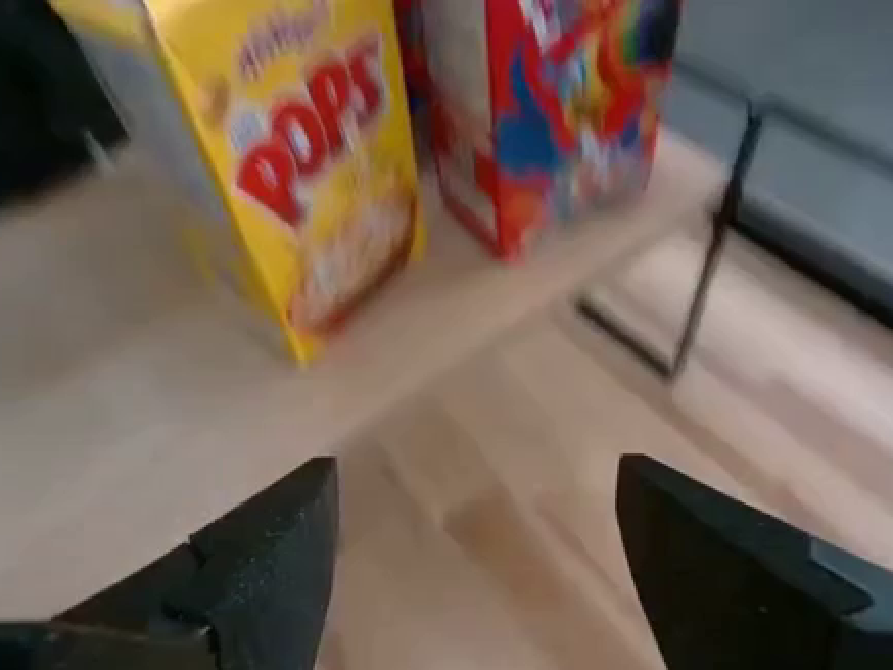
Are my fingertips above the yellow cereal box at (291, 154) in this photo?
No.
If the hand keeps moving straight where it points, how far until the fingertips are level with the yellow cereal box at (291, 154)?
It's 0.085 meters.
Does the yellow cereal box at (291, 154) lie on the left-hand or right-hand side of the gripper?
Left, judging by the image.
